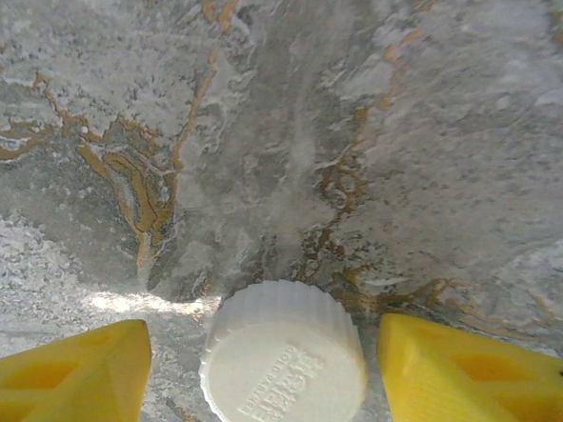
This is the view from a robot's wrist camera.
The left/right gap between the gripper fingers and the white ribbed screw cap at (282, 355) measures 0.4 cm to the right.
